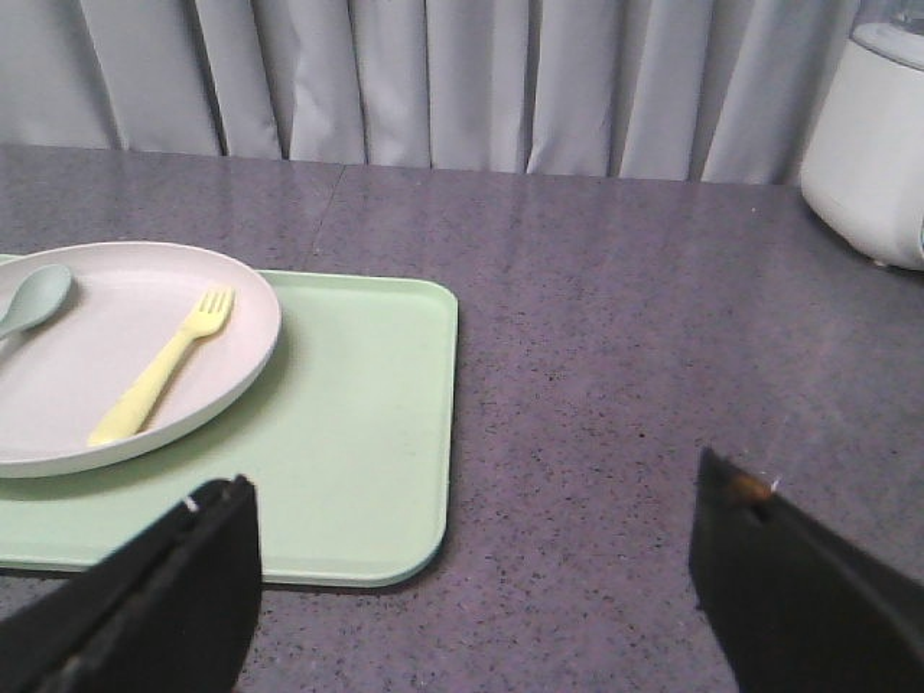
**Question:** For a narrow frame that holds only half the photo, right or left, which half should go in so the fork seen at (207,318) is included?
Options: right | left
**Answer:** left

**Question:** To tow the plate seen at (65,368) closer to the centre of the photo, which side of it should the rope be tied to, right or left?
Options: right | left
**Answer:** right

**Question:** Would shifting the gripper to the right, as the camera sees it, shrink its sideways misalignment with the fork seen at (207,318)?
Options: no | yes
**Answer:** no

